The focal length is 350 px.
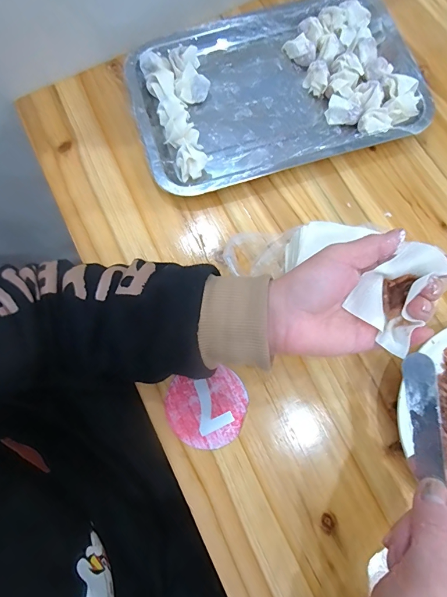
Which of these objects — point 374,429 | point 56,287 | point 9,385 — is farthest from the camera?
point 374,429

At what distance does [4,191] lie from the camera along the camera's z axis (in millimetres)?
514

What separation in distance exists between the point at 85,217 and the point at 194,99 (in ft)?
0.589

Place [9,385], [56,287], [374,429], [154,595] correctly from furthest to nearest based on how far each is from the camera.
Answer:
1. [154,595]
2. [374,429]
3. [56,287]
4. [9,385]

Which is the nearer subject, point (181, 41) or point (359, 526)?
point (359, 526)

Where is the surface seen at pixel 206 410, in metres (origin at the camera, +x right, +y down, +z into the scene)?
(-0.015, 0.102, 0.317)

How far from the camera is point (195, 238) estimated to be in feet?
1.193

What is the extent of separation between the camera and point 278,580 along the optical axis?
0.279 m

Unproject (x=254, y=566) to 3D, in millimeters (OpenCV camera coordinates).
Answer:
(26, 218, 282)

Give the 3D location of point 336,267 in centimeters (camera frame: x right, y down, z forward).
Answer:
(7.7, -2.1, 23.9)

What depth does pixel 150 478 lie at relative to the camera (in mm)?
407

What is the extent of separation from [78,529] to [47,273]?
0.620 feet

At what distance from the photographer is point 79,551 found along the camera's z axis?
0.751ft

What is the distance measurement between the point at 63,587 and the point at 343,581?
0.699ft

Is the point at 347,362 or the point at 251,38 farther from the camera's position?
the point at 251,38

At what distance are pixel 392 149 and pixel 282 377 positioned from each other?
0.899 feet

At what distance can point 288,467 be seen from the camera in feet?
0.989

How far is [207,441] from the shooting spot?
31.0cm

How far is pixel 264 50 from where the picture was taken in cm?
41.6

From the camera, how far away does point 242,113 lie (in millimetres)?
400

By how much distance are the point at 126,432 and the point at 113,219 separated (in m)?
0.241

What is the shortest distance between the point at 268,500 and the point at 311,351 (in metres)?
0.141
